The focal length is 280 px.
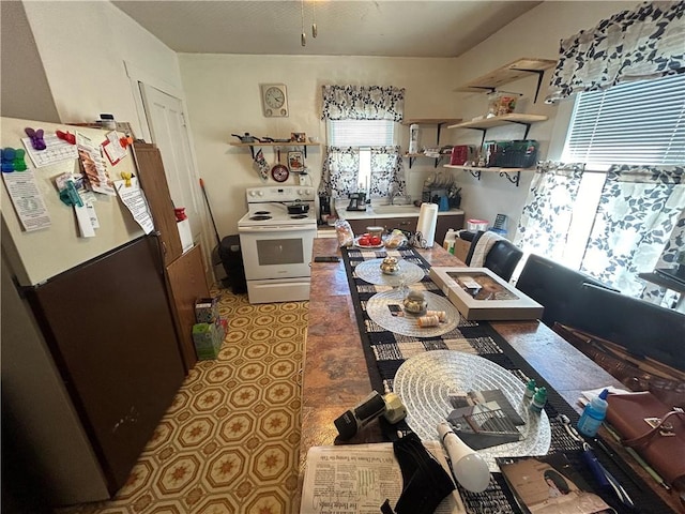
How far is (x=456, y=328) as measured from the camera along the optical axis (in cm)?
102

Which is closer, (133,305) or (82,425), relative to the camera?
(82,425)

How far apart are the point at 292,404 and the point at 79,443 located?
1.02 metres

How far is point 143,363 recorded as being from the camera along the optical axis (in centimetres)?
148

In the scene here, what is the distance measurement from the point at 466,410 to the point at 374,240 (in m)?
1.30

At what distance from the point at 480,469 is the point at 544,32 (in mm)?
2734

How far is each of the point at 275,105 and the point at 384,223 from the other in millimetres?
1760

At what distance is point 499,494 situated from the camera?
0.53 m

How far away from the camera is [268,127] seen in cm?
311

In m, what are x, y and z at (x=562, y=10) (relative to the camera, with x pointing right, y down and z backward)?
(1.44, -1.62, -1.82)

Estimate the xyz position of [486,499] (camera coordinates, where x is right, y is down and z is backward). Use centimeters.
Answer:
(27, 46, -52)

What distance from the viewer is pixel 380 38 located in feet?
8.35

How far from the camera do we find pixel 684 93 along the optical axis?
129cm

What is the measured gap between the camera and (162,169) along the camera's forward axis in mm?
1734

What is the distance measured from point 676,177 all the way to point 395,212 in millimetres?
2231

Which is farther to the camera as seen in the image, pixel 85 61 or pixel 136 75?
pixel 136 75

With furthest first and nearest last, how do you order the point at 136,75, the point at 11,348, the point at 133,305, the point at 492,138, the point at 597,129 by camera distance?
the point at 492,138 → the point at 136,75 → the point at 597,129 → the point at 133,305 → the point at 11,348

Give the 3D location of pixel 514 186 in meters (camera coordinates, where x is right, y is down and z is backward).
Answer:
(1.48, -0.61, -2.39)

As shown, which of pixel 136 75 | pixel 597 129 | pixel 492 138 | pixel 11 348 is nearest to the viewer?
pixel 11 348

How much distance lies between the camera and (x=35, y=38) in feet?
4.08

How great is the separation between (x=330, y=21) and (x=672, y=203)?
250 cm

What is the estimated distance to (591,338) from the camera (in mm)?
998

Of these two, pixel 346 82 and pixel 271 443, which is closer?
pixel 271 443
